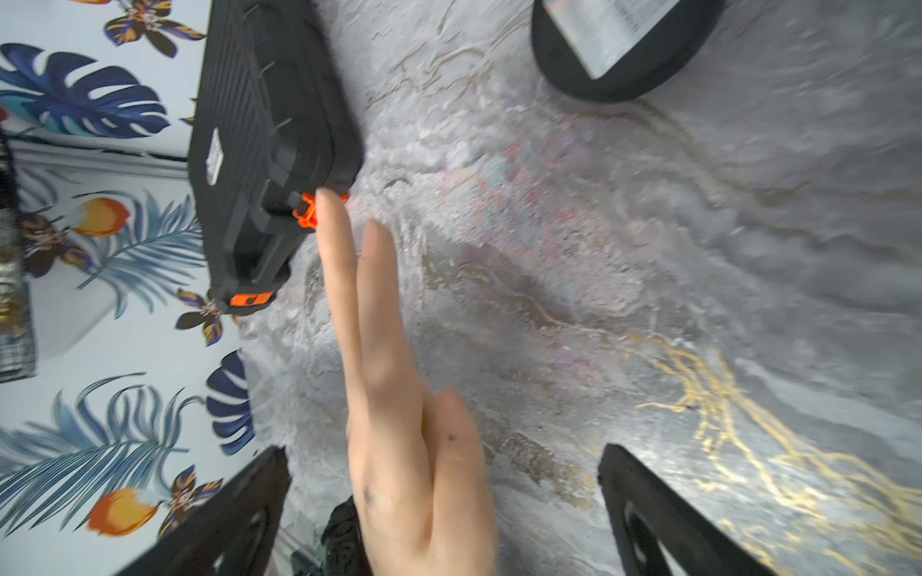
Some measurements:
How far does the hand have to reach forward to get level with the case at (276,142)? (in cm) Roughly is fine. approx. 22 cm
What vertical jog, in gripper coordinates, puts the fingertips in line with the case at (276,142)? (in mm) up by 65 mm
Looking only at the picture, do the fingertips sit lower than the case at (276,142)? yes
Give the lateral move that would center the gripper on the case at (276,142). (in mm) left by 142 mm
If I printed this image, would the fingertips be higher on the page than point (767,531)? yes
